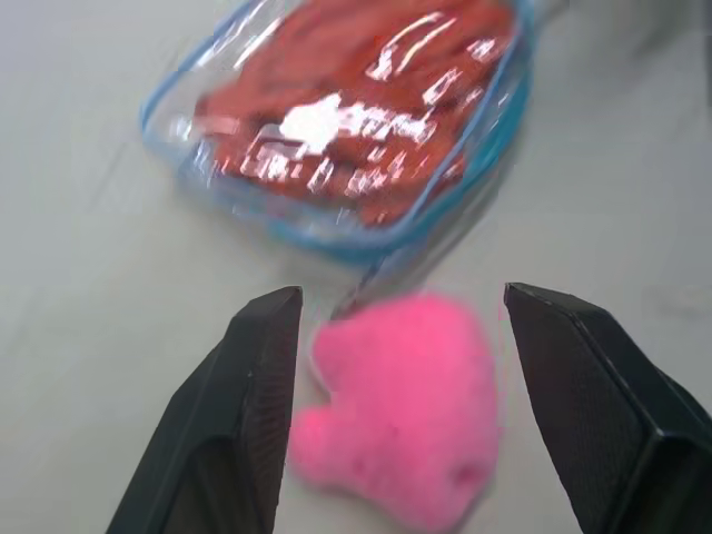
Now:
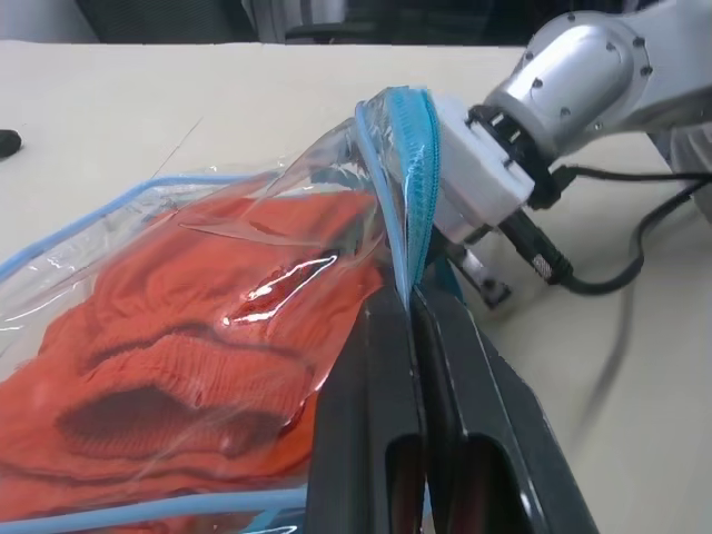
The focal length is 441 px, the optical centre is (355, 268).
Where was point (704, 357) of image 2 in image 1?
[678, 57]
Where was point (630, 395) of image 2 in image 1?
[609, 84]
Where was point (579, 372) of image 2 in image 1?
[575, 71]
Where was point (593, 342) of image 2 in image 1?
[592, 51]
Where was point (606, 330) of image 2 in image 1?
[606, 43]
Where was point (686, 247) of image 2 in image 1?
out of view
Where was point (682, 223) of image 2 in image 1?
out of view
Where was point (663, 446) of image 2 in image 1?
[620, 110]
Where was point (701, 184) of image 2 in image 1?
out of view
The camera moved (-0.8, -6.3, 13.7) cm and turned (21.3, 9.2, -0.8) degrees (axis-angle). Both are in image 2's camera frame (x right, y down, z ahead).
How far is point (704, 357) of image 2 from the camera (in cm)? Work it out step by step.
In image 1: (678, 57)
Lens distortion: small
With the camera's turn undone = (678, 57) rotated by (-21.3, -9.2, 0.8) degrees = (559, 248)
Parallax in x = 559 - 704 = -145 px
Pixels from centre = 559 - 355 = 204 px
Depth = (focal length * move right - pixels from centre * move ahead) / parallax = (441 * (-0.8) - 204 * 13.7) / (-145) = (-352.8 - 2794.8) / (-145) = -3147.6 / (-145) = 21.7 cm
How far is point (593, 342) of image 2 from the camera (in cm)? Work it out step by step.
In image 1: (592, 51)
Lens distortion: small
With the camera's turn undone = (592, 51) rotated by (-21.3, -9.2, 0.8) degrees = (491, 240)
Parallax in x = 491 - 593 = -102 px
Pixels from centre = 491 - 355 = 136 px
Depth = (focal length * move right - pixels from centre * move ahead) / parallax = (441 * (-0.8) - 136 * 13.7) / (-102) = (-352.8 - 1863.2) / (-102) = -2216 / (-102) = 21.7 cm
